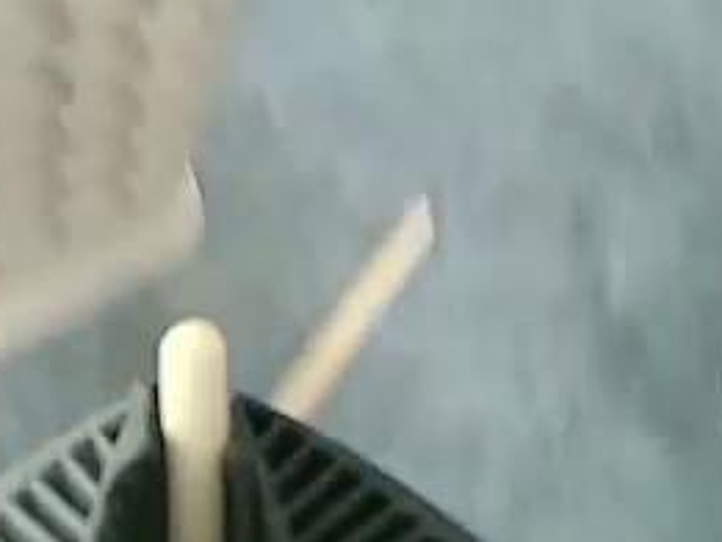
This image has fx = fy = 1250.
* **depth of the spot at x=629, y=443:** 11.0 inches
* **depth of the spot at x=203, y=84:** 9.7 inches
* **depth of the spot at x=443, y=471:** 10.6 inches
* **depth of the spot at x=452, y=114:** 12.2 inches
